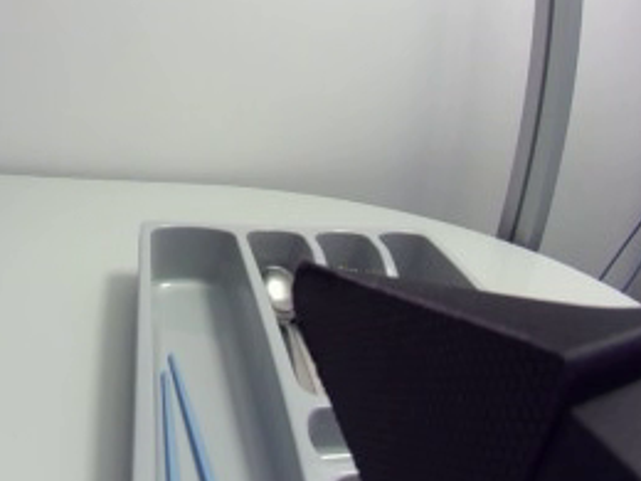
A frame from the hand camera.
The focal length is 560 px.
The depth at the tray seen at [210, 363] is 406 mm.
The depth at the spot at pixel [457, 23] is 870 mm.
The depth at the spot at pixel [203, 230] is 495 mm.
The depth at the spot at pixel [230, 53] is 760 mm.
The depth at the spot at pixel [38, 455] is 280 mm.
The depth at the spot at pixel [474, 77] is 918 mm.
